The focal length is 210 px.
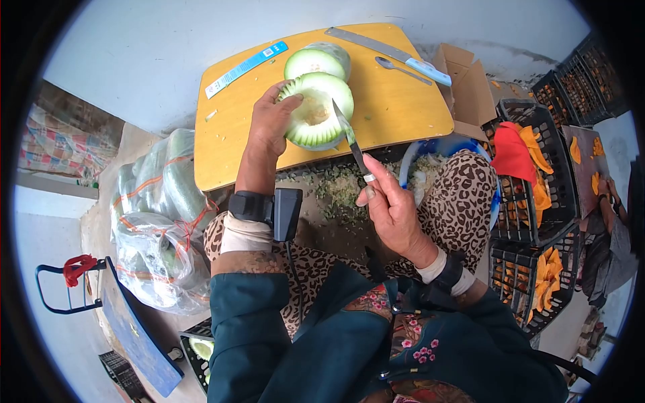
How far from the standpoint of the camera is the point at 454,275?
0.829ft

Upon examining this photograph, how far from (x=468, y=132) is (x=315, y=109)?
426 millimetres

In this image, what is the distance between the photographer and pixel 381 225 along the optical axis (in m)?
0.258

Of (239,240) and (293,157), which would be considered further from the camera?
(293,157)

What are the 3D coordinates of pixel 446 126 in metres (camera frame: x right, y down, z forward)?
(0.248, -0.174, 0.367)

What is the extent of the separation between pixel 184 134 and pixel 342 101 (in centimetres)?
54.9

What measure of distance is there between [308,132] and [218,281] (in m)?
0.233

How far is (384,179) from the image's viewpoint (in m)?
0.249

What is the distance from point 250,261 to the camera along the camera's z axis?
23.6 cm

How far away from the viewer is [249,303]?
216mm

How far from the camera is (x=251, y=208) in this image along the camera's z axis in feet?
0.793

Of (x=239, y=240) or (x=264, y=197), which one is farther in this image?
(x=264, y=197)

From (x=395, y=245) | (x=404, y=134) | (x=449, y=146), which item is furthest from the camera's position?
(x=449, y=146)

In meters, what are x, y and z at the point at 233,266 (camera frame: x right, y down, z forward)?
(-0.119, 0.072, 0.226)

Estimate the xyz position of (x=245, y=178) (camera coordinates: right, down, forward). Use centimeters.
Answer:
(-10.8, -3.8, 24.8)

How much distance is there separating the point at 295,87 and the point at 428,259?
323 mm

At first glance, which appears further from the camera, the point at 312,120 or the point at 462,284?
the point at 312,120

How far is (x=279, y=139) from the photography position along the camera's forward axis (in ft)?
0.887

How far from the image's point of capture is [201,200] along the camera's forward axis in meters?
0.521

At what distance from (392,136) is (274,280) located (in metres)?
0.330

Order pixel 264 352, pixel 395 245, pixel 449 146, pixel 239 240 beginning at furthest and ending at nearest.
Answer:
pixel 449 146 → pixel 395 245 → pixel 239 240 → pixel 264 352

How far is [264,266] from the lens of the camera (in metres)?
0.248

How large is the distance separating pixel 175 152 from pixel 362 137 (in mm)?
576
